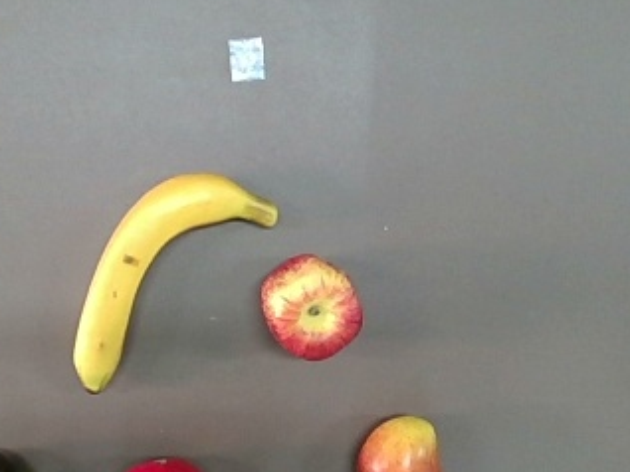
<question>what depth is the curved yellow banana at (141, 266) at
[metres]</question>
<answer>Approx. 0.530 metres.</answer>
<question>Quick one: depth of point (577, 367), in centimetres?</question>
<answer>Approx. 63.0 centimetres.</answer>
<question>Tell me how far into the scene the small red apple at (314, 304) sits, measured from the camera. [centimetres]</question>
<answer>Approx. 52.7 centimetres.</answer>
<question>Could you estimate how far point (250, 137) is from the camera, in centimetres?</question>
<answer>Approx. 56.9 centimetres.</answer>
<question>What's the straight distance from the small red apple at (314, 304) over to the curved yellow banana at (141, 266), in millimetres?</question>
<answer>Approx. 123 millimetres.</answer>
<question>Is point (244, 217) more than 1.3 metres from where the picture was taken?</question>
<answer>No.</answer>
